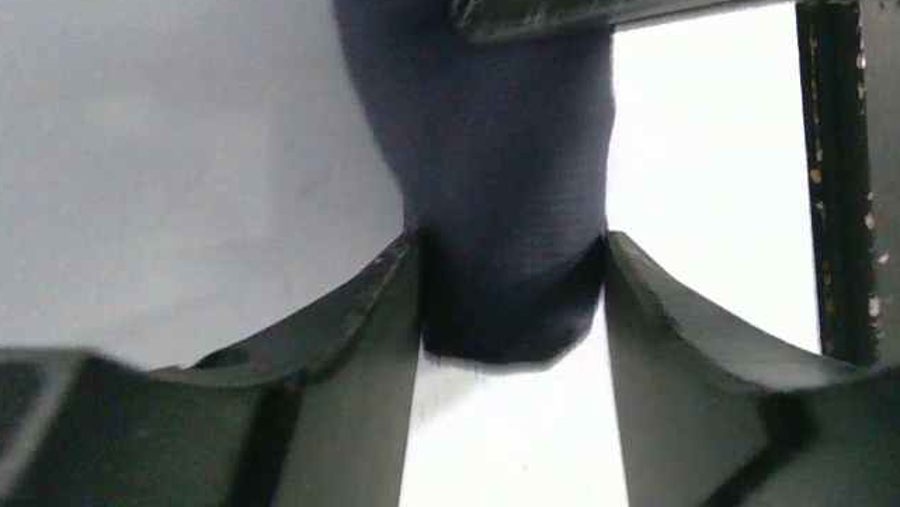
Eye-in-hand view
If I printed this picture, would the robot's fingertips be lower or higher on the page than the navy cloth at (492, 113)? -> Lower
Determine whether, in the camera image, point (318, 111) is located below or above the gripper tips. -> Above
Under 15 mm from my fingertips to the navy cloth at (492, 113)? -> No
